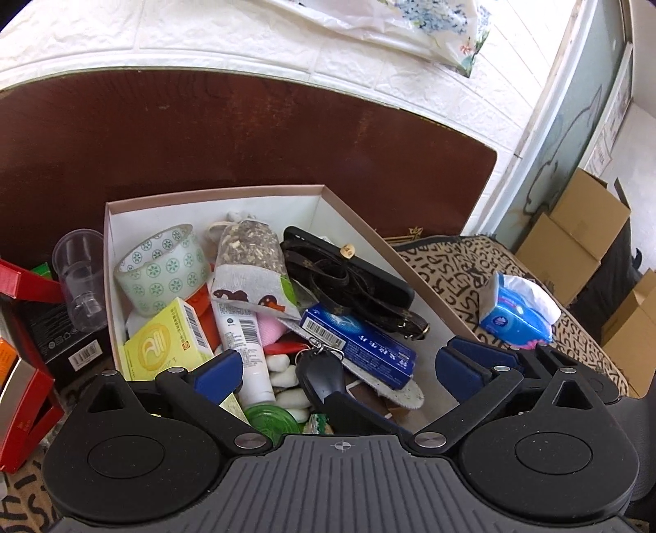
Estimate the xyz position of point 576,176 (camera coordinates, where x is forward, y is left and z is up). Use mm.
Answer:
(971, -1016, 436)

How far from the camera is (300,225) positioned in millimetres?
395

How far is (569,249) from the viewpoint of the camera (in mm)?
1058

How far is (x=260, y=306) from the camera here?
0.819 feet

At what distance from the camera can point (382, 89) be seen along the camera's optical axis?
366mm

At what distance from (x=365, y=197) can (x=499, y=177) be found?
562 mm

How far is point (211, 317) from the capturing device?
253mm

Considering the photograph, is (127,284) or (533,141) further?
(533,141)

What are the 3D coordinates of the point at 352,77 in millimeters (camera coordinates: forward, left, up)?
(329, -16, 254)

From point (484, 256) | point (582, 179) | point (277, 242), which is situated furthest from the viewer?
point (582, 179)

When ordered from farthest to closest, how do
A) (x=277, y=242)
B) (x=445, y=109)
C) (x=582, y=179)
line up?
(x=582, y=179) → (x=445, y=109) → (x=277, y=242)

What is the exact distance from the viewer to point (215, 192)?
29.4cm

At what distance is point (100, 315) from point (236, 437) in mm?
228

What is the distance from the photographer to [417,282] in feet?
0.976

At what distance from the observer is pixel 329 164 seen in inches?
14.68

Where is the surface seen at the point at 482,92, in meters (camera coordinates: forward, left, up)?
(0.480, -0.283, 0.371)

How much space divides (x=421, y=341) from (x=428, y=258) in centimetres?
30.3

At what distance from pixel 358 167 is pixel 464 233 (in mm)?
526

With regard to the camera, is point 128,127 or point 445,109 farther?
point 445,109

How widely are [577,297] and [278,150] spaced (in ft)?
7.110

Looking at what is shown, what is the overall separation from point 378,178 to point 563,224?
1113 millimetres

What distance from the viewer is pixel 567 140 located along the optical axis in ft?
2.956

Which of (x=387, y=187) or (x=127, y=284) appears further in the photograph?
(x=387, y=187)
